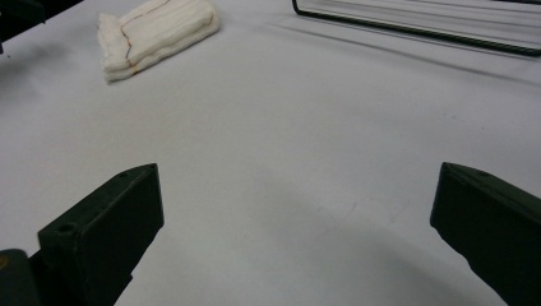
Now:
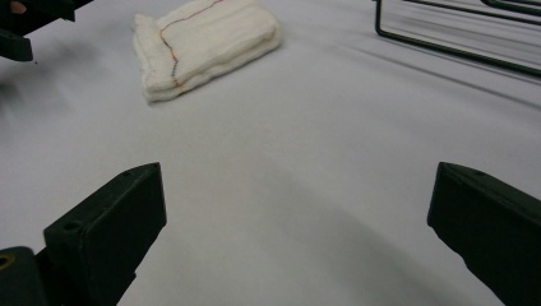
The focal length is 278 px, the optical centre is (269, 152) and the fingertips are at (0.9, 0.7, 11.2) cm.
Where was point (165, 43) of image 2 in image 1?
[123, 35]
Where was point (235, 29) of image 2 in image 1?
[180, 18]
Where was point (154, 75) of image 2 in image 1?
[111, 58]
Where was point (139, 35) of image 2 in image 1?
[102, 30]
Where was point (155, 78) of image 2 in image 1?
[111, 60]
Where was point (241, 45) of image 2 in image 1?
[184, 29]
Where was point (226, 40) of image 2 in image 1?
[172, 26]
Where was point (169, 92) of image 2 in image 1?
[124, 71]
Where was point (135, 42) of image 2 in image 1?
[99, 36]
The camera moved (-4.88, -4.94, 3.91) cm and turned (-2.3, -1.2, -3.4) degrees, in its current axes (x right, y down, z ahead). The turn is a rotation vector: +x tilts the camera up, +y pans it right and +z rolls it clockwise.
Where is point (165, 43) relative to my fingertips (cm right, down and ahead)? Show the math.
Same point in image 1: (123, 35)
Lens distortion: small
Corrected for the turn = (123, 35) rotated by (2.3, 1.2, 3.4) degrees = (135, 15)
Shift in x = 135 − 165 = -30 px
Pixels from centre = 135 − 269 = -134 px
Depth = (focal length × move right − pixels from centre × move ahead) ÷ shift = (278 × (-4.88) − (-134) × 3.91) ÷ (-30) = (-1356.64 − (-523.94)) ÷ (-30) = -832.7 ÷ (-30) = 27.8 cm
Right of the camera ≈ -10.6 cm
Down from the camera ≈ -11.0 cm
From the fingertips = (right, down, depth) − fingertips = (-10.6, -11.0, 27.8) − (0.9, 0.7, 11.2) = (-11.5, -11.7, 16.6) cm
Would closing now pinch that exact spot? no
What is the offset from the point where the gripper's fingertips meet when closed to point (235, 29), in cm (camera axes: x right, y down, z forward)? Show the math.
Same point in image 1: (180, 18)
Lens distortion: small
Corrected for the turn = (180, 18) rotated by (2.3, 1.2, 3.4) degrees = (193, 0)
Shift in x = 193 − 235 = -42 px
Pixels from centre = 193 − 269 = -76 px
Depth = (focal length × move right − pixels from centre × move ahead) ÷ shift = (278 × (-4.88) − (-76) × 3.91) ÷ (-42) = (-1356.64 − (-297.16)) ÷ (-42) = -1059.48 ÷ (-42) = 25.2 cm
Right of the camera = (x − centre x) × depth ÷ focal length = (235 − 269) × 25.2 ÷ 278 = -3.1 cm
Down from the camera = (y − centre y) × depth ÷ focal length = (29 − 152) × 25.2 ÷ 278 = -11.1 cm
From the fingertips = (right, down, depth) − fingertips = (-3.1, -11.1, 25.2) − (0.9, 0.7, 11.2) = (-4.0, -11.8, 14.0) cm
Would closing now pinch that exact spot? no
